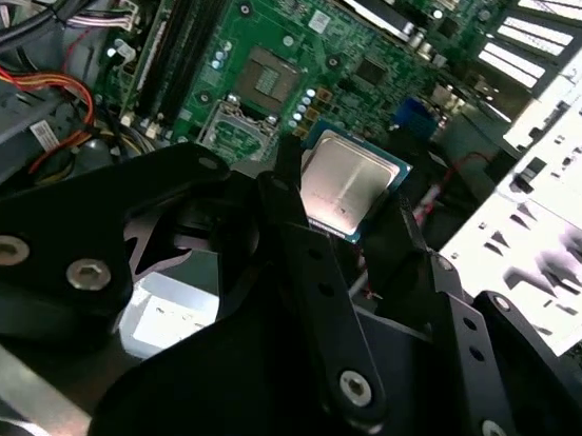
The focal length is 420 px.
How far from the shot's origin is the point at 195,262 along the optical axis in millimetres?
274

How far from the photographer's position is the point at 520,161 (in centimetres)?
19.3

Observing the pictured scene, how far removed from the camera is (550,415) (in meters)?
0.089

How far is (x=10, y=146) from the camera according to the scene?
1.074 feet

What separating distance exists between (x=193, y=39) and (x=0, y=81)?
136 mm

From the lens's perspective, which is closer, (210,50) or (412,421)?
(412,421)

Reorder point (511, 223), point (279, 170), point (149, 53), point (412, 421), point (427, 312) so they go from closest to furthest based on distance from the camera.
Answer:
point (412, 421), point (427, 312), point (279, 170), point (149, 53), point (511, 223)

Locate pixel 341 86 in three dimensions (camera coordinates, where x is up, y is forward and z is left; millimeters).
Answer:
(103, 323, -39)

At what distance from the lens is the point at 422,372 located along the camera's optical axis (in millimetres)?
81

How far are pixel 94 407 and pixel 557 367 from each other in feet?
0.323

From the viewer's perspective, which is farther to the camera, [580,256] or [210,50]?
[580,256]

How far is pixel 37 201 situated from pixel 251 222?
0.050 m

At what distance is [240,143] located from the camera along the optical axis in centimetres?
35.7

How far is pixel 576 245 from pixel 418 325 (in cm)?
41.5

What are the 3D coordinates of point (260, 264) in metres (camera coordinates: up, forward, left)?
(-0.010, 0.094, 0.007)

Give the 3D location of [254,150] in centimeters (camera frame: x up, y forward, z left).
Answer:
(5.9, 36.0, 3.1)

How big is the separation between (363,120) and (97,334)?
30.9 cm

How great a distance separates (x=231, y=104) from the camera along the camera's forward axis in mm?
335

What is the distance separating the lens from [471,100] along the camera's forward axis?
0.286m

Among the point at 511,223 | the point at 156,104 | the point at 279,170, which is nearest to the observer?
the point at 279,170

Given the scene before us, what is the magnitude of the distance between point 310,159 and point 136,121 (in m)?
0.234

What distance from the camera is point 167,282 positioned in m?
0.255

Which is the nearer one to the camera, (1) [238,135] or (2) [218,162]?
(2) [218,162]
